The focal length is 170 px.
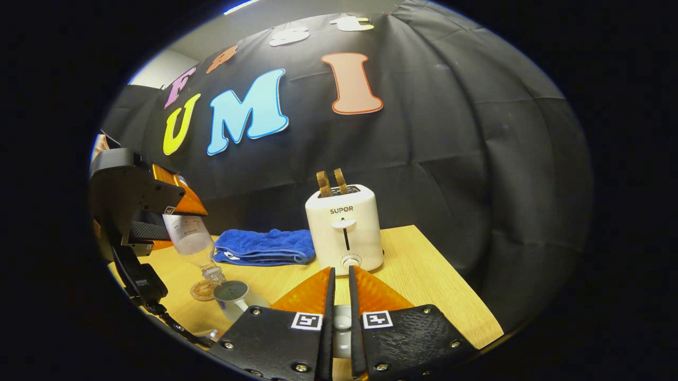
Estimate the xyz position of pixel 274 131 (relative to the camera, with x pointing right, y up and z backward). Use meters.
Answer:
(-0.199, 0.218, -0.452)

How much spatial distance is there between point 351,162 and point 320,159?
0.09 meters

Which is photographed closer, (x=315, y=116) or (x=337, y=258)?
(x=337, y=258)

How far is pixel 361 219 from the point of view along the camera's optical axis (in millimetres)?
260

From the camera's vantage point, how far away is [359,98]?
0.44 m

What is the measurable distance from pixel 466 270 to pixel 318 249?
1.911ft

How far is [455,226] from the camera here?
0.45 metres

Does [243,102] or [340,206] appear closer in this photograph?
[340,206]

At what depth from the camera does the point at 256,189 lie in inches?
19.51

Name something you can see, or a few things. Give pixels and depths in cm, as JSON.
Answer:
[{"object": "folded blue towel", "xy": [262, 246], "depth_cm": 39.4}, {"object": "white toaster", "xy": [344, 227], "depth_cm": 25.4}]

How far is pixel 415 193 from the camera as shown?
0.47 m

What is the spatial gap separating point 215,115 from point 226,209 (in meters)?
0.42

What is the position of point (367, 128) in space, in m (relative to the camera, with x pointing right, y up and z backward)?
(0.082, 0.221, -0.459)

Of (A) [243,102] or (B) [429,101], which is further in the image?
(A) [243,102]

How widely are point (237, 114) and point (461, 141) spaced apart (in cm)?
75.1

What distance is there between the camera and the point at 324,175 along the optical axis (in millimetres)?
363

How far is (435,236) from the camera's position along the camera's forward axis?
46.9cm

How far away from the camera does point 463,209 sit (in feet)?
1.42
